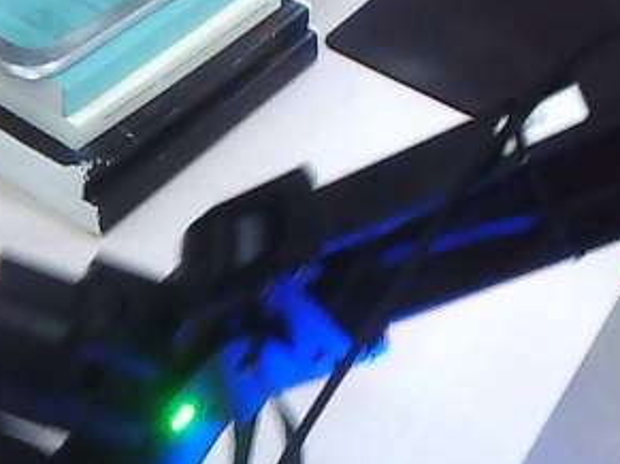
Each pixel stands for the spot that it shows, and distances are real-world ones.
A straight line from the spot at pixel (341, 220) to the spot at pixel (222, 260) would be 4.5 cm long.
The depth at the spot at pixel (128, 9) is 69.6 cm.
The distance between the lens and the spot at pixel (341, 220) is 32.4 cm.
Seen from the camera, of the spot at pixel (143, 24) and the spot at pixel (339, 233) the further one is the spot at pixel (143, 24).
Between the spot at pixel (128, 437) and the spot at pixel (344, 109), the greater distance from the camera belongs to the spot at pixel (344, 109).
The spot at pixel (222, 260) appears at a camera distance of 33.8 cm.
The direct distance between the spot at pixel (344, 109) and the spot at pixel (143, 24) works out to 19.8 cm.
